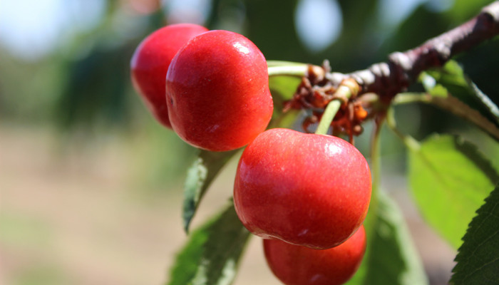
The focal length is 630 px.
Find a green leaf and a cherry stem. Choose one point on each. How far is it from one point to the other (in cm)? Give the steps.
Green leaf: at (201, 180), depth: about 11.7 cm
Cherry stem: at (336, 104), depth: about 11.1 cm
Offset in the image plane: about 2.8 cm
Depth offset = 11.7 - 11.1 = 0.6 cm
Total distance = sqrt(offset in the image plane^2 + depth offset^2) = sqrt(2.8^2 + 0.6^2) = 2.9 cm
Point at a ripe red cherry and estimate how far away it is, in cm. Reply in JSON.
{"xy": [302, 188], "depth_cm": 9.5}
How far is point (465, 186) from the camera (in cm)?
14.4
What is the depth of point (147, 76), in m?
0.121
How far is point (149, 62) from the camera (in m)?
0.121
